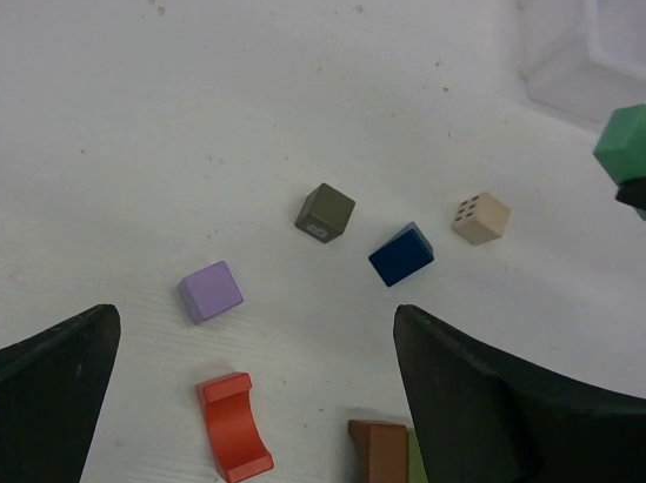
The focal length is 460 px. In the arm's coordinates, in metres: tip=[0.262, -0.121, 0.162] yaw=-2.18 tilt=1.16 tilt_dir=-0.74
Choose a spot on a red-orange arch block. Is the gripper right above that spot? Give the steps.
Red-orange arch block: at (241, 455)
Going straight down, the gripper lands at: (185, 371)
Error right in the image ≈ 0.035 m
Error up in the image ≈ -0.050 m
Image right, in the arm's axes = (cos(yaw), sin(yaw)) = (cos(-2.18), sin(-2.18)) = (-0.572, -0.820)
Image up, in the arm's axes = (-sin(yaw), cos(yaw)) = (0.820, -0.572)
Move = error right · image right + error up · image up = 0.035 · (-0.572, -0.820) + (-0.050) · (0.820, -0.572) = (-0.061, 0.000) m
Goal = tip + move = (0.262, -0.121) + (-0.061, 0.000) = (0.201, -0.121) m
Length of the move = √((-0.061)² + 0.000²) = 0.061 m
Lined up (within 0.02 m)? 0.061 ≥ 0.02, so no
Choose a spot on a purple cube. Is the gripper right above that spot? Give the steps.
Purple cube: at (207, 290)
Going straight down, the gripper lands at: (185, 371)
Error right in the image ≈ 0.006 m
Error up in the image ≈ 0.047 m
Image right, in the arm's axes = (cos(yaw), sin(yaw)) = (cos(-2.18), sin(-2.18)) = (-0.572, -0.820)
Image up, in the arm's axes = (-sin(yaw), cos(yaw)) = (0.820, -0.572)
Move = error right · image right + error up · image up = 0.006 · (-0.572, -0.820) + 0.047 · (0.820, -0.572) = (0.035, -0.032) m
Goal = tip + move = (0.262, -0.121) + (0.035, -0.032) = (0.297, -0.153) m
Length of the move = √(0.035² + (-0.032)²) = 0.047 m
Lined up (within 0.02 m)? 0.047 ≥ 0.02, so no
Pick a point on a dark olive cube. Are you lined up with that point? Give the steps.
Dark olive cube: at (328, 208)
Going straight down, the gripper lands at: (185, 371)
Error right in the image ≈ 0.088 m
Error up in the image ≈ 0.113 m
Image right, in the arm's axes = (cos(yaw), sin(yaw)) = (cos(-2.18), sin(-2.18)) = (-0.572, -0.820)
Image up, in the arm's axes = (-sin(yaw), cos(yaw)) = (0.820, -0.572)
Move = error right · image right + error up · image up = 0.088 · (-0.572, -0.820) + 0.113 · (0.820, -0.572) = (0.042, -0.137) m
Goal = tip + move = (0.262, -0.121) + (0.042, -0.137) = (0.304, -0.258) m
Length of the move = √(0.042² + (-0.137)²) = 0.143 m
Lined up (within 0.02 m)? 0.143 ≥ 0.02, so no
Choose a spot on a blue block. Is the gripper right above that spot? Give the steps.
Blue block: at (406, 253)
Going straight down, the gripper lands at: (185, 371)
Error right in the image ≈ 0.158 m
Error up in the image ≈ 0.090 m
Image right, in the arm's axes = (cos(yaw), sin(yaw)) = (cos(-2.18), sin(-2.18)) = (-0.572, -0.820)
Image up, in the arm's axes = (-sin(yaw), cos(yaw)) = (0.820, -0.572)
Move = error right · image right + error up · image up = 0.158 · (-0.572, -0.820) + 0.090 · (0.820, -0.572) = (-0.017, -0.181) m
Goal = tip + move = (0.262, -0.121) + (-0.017, -0.181) = (0.245, -0.302) m
Length of the move = √((-0.017)² + (-0.181)²) = 0.182 m
Lined up (within 0.02 m)? 0.182 ≥ 0.02, so no
